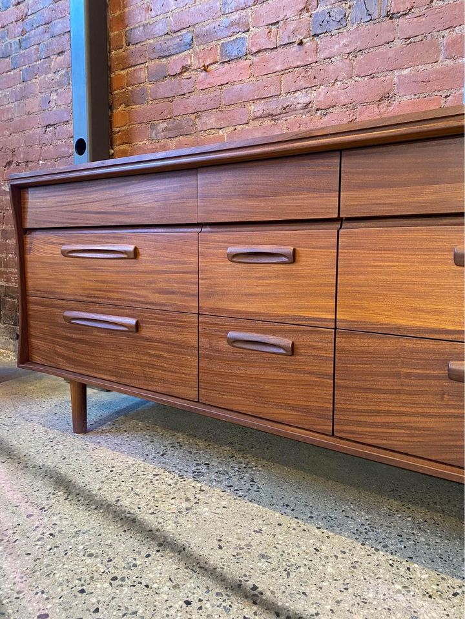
In the actual world, the middle drawer located at (x=115, y=267) is how far from the drawer handle located at (x=99, y=251)? approximately 0.07 m
Determine whether the top drawer located at (x=113, y=202) is located at a distance greater than 2.7 m from the camera. Write 1 for yes and 0 for no. 0
Camera distance of the red brick located at (x=398, y=57)? approximately 1.61 m
So how far away from us is the middle drawer located at (x=115, y=267) in this picture? approximately 1.53 m
If you measured from the camera, would the drawer handle located at (x=99, y=251) or the spot at pixel (x=267, y=333) be closer? the spot at pixel (x=267, y=333)
What's the straight distance from the bottom drawer located at (x=117, y=344) over to the top drawer located at (x=113, y=202)? approximately 0.35 m
